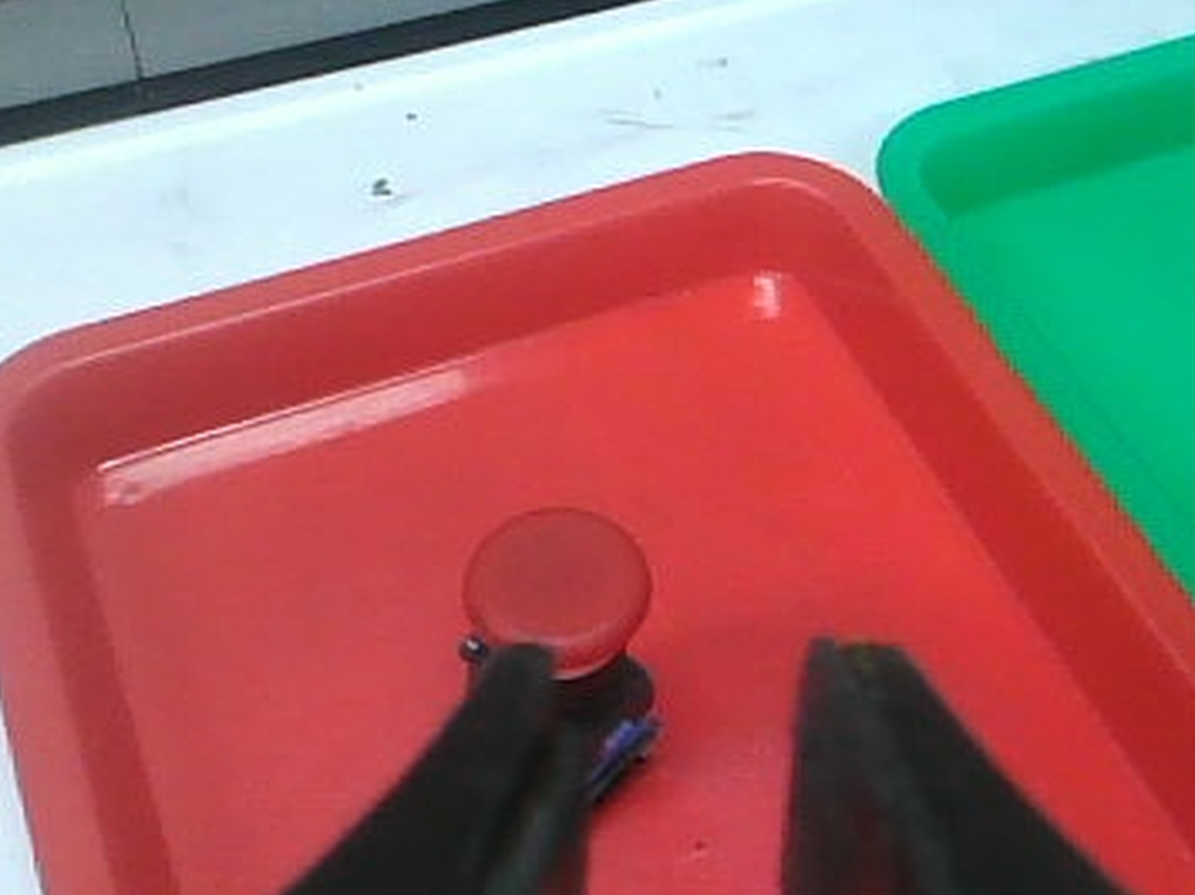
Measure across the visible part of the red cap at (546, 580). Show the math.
True size ≈ 3.7 cm
Endpoints: (478, 546), (634, 624)
Size in pixels = sqrt((634 - 478)^2 + (624 - 546)^2) = 174 px
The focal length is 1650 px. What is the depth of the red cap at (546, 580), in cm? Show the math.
Distance = focal length * true size / size in pixels = 1650 * 3.7 / 174 = 35.1 cm
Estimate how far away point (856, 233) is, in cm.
47.6
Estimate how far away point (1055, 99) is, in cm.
52.4
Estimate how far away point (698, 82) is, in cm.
56.7
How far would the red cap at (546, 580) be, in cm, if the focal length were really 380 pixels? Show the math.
Distance = focal length * true size / size in pixels = 380 * 3.7 / 174 = 8.1 cm
